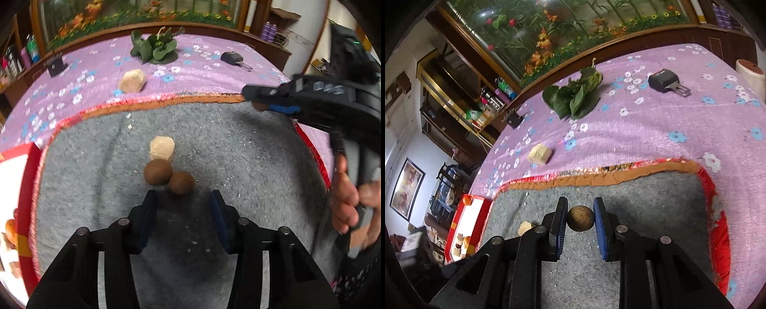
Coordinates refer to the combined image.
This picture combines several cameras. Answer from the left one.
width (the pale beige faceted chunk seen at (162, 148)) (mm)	23
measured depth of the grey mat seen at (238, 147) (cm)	16
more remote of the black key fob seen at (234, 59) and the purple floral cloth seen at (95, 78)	black key fob
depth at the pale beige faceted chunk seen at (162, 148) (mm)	131
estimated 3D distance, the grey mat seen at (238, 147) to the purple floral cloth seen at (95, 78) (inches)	12
